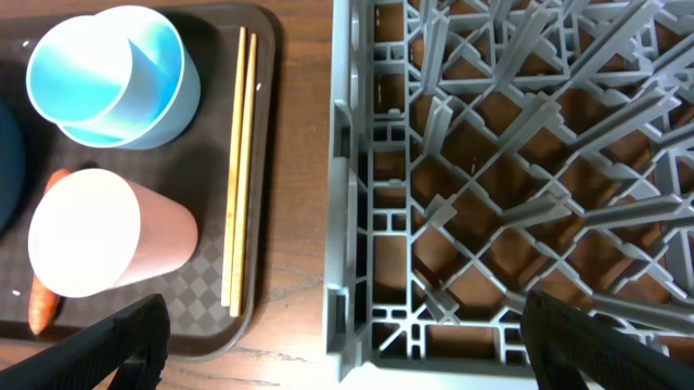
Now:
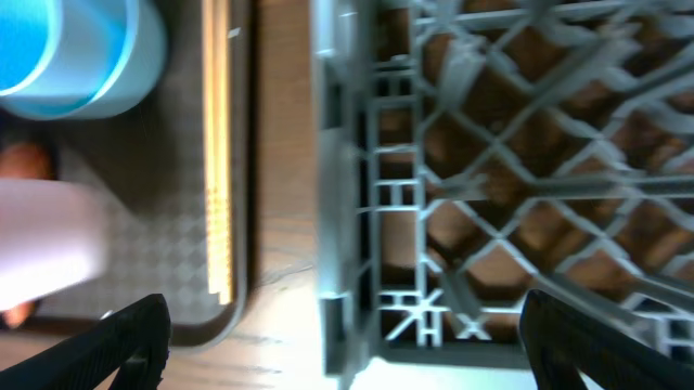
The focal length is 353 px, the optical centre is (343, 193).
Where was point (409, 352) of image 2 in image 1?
[397, 362]
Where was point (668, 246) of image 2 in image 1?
[616, 271]
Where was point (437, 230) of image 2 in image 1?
[422, 254]
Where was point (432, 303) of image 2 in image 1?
[418, 317]
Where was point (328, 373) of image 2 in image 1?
[328, 352]
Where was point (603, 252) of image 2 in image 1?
[562, 275]
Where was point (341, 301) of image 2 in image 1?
[342, 298]
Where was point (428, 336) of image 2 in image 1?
[415, 347]
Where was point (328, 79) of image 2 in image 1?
[340, 121]
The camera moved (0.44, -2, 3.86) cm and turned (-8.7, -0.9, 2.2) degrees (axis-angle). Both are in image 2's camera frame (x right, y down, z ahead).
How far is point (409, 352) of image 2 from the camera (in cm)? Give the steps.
Same point in image 1: (397, 362)
Lens distortion: small
Corrected for the turn = (397, 362) rotated by (8.7, 0.9, -2.2) degrees = (405, 298)
Disparity in y = 298 - 352 = -54 px
Pixels from centre = 298 - 193 = 105 px
Depth = (focal length · move down - pixels from centre · move ahead) / disparity = (353 · (-2) - 105 · 3.86) / (-54) = (-706 - 405.3) / (-54) = -1111.3 / (-54) = 20.6 cm
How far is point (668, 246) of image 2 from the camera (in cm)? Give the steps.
Same point in image 1: (616, 271)
Lens distortion: small
Corrected for the turn = (616, 271) rotated by (8.7, 0.9, -2.2) degrees = (621, 206)
Disparity in x = 621 - 668 = -47 px
Pixels from centre = 621 - 343 = 278 px
Depth = (focal length · move right - pixels from centre · move ahead) / disparity = (353 · 0.44 - 278 · 3.86) / (-47) = (155.32 - 1073.08) / (-47) = -917.76 / (-47) = 19.5 cm
